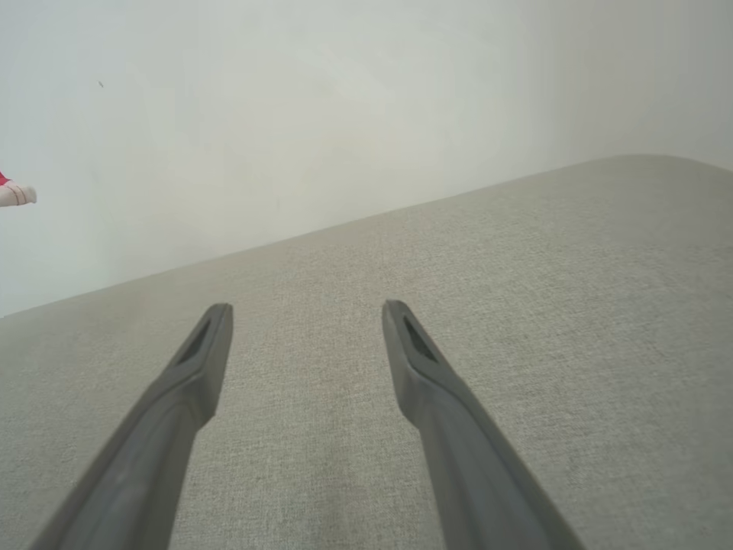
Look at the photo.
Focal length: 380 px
Question: Would you say the surface at [598, 453] sits under 16 inches away from the camera? Write 1 for yes and 0 for no.
Answer: 1

Question: Would you say the surface at [88, 198] sits under 40 inches away from the camera? Write 1 for yes and 0 for no.
Answer: 1

Question: Would you say the surface at [85, 447] sits under 20 inches away from the camera? Write 1 for yes and 0 for no.
Answer: 1

Question: Would you say the surface at [195, 142] sits under 10 inches away from the camera? Write 1 for yes and 0 for no.
Answer: 0

Question: Would you say the surface at [212, 196] sits under 12 inches away from the camera? Write 1 for yes and 0 for no.
Answer: 0

Question: Would you say the surface at [265, 302] sits under 30 inches away from the camera? Write 1 for yes and 0 for no.
Answer: 1

Question: Could you tell me how far apart the surface at [212, 196] and the surface at [265, 302] really are? Use inches. Leave out the unit.
Answer: 14.2

